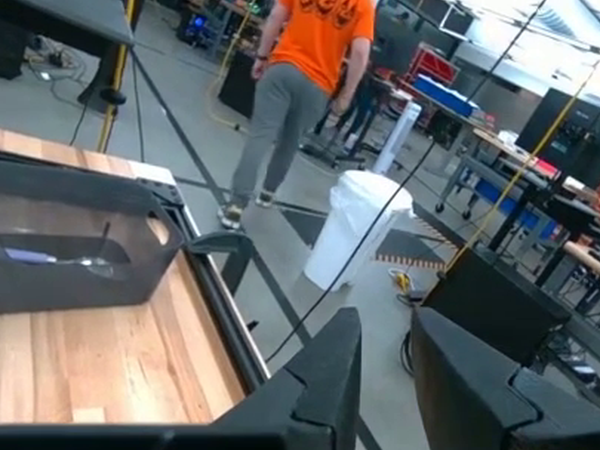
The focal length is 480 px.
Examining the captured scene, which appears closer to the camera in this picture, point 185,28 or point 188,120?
point 188,120

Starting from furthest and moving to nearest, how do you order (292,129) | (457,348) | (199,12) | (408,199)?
(199,12), (292,129), (408,199), (457,348)

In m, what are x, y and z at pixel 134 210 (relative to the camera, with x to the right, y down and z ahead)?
(-0.197, -0.016, 0.599)

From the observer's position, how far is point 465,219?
4.95m

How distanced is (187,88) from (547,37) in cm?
344.6

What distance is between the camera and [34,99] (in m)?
3.06

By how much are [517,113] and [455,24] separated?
1.09m

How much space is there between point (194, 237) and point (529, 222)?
3609 millimetres

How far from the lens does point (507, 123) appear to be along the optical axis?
14.808 feet

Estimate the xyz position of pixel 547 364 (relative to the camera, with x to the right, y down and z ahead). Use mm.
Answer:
(1306, 738, 2390)

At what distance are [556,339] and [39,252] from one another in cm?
242.4

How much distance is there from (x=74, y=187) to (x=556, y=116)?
2.77m

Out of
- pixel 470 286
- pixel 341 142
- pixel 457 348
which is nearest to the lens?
pixel 457 348

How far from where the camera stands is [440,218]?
4.68m

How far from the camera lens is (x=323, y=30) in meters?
2.36

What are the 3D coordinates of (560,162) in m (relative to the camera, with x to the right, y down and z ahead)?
(1.446, -0.350, 2.544)

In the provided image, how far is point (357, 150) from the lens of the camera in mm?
4998

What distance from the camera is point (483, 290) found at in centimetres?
222.2

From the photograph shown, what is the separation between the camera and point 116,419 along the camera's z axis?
0.40m

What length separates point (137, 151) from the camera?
303.5 cm

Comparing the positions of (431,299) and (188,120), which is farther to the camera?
(188,120)

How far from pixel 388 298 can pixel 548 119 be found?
4.603 ft

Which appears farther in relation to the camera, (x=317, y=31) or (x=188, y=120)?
(x=188, y=120)
